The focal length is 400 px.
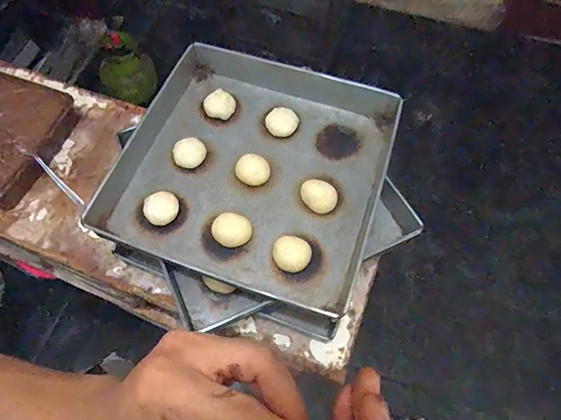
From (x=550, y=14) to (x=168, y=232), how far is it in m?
2.22

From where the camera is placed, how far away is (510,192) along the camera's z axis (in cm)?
181.4

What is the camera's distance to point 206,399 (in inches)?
7.56

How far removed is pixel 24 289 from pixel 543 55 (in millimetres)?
2592

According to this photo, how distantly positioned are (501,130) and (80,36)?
1.99 m

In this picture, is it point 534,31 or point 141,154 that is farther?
point 534,31

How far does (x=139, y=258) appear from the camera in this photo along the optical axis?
0.68 metres

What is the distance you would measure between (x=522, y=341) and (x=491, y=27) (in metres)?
1.53

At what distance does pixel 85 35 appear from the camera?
1.67 metres

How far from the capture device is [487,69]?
84.69 inches

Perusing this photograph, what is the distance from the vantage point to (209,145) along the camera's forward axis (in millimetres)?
718

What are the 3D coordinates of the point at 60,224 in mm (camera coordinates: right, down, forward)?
(-449, 30, 787)

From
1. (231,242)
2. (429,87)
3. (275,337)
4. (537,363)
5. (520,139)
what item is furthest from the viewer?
(429,87)

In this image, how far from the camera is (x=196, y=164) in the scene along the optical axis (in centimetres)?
70.1

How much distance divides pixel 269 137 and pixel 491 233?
4.265ft

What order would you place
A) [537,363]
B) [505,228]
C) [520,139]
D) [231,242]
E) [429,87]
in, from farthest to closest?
[429,87] > [520,139] > [505,228] > [537,363] > [231,242]

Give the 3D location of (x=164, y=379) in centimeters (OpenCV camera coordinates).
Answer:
(-5.8, 8.4, 19.5)

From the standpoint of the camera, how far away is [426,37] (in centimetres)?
205.2

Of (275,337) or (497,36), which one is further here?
(497,36)

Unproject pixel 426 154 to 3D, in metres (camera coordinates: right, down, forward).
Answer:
(0.710, -0.271, 1.995)

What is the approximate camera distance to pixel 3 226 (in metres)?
0.79

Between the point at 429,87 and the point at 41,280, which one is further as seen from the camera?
the point at 429,87

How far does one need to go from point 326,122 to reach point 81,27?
56.66 inches
